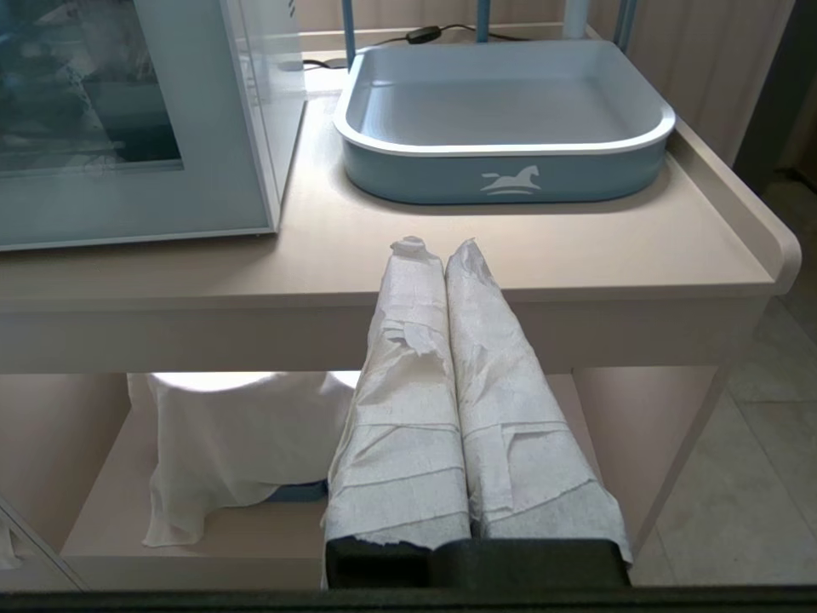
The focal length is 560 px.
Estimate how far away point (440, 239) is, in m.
0.499
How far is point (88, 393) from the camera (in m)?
0.886
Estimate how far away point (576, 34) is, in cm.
77.0
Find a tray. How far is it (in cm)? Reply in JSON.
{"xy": [504, 122], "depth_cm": 69.6}
